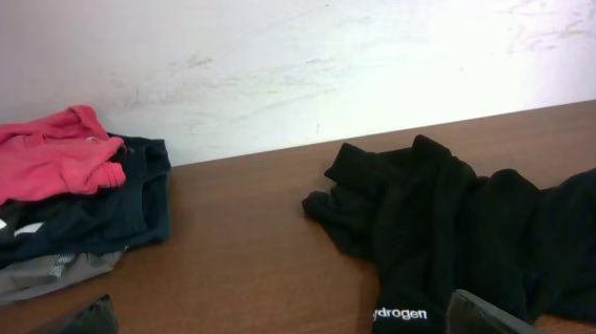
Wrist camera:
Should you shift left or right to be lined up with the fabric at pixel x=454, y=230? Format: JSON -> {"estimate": "right"}
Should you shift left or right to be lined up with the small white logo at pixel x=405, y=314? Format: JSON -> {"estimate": "right"}
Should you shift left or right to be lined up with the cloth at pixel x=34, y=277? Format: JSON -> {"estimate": "left"}
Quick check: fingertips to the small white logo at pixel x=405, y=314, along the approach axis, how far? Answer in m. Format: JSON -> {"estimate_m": 0.137}
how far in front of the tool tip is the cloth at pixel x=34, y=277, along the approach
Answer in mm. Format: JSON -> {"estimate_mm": 201}
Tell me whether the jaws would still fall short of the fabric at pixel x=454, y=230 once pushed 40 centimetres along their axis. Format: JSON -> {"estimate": false}
